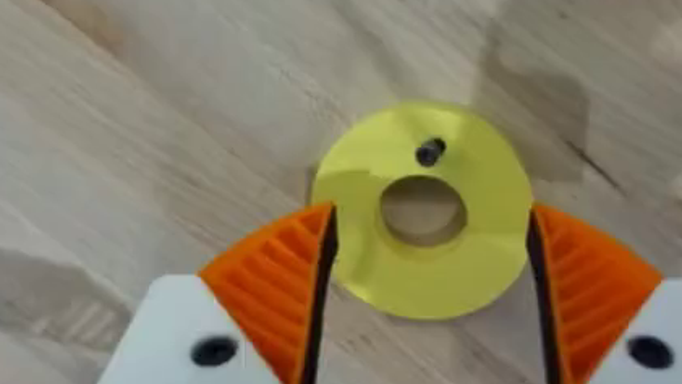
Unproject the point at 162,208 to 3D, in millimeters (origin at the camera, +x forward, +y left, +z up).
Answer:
(274, 77, -7)

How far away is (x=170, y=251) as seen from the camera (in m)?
0.280

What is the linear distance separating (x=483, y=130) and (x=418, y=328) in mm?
100

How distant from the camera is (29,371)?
1.057ft

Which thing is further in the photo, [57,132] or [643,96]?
[57,132]

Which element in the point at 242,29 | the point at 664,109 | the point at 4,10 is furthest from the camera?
the point at 4,10

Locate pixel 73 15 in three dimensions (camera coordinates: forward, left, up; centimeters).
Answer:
(25.3, 10.6, 7.1)

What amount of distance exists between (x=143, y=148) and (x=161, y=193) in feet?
0.069

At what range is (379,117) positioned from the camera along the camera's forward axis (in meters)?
0.222

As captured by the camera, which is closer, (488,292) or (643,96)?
(643,96)

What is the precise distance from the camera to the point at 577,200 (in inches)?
9.08

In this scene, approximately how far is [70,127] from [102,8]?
54mm

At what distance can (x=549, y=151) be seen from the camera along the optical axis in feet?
0.744

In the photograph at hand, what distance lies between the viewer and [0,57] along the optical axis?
266mm

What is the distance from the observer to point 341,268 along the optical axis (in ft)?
0.810

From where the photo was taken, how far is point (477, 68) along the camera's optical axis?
22.3cm

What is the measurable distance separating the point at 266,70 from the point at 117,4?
0.210 feet

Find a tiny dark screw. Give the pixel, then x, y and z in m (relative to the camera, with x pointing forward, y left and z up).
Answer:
(430, 153), at (0.219, -0.033, 0.015)

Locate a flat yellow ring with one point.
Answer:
(421, 209)
